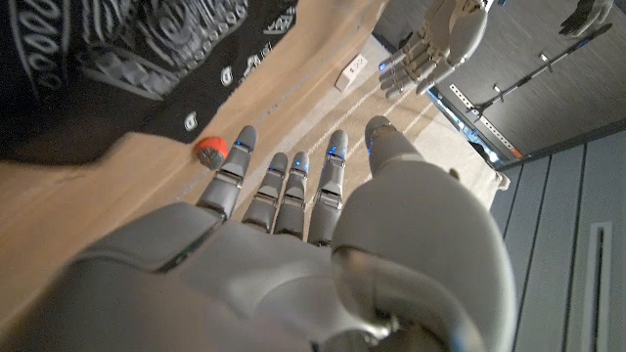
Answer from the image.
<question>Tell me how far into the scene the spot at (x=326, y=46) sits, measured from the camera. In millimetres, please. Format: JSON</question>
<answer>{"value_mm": 492}</answer>
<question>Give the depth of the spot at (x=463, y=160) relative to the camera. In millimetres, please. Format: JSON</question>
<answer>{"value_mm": 937}</answer>
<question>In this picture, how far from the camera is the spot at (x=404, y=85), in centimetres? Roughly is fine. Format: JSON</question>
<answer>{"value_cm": 41}</answer>
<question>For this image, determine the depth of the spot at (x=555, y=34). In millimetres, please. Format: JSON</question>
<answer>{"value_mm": 1317}</answer>
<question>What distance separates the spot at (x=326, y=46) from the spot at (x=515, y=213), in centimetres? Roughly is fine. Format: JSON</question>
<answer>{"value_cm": 180}</answer>
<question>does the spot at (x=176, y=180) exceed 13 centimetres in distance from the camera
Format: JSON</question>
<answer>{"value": true}</answer>
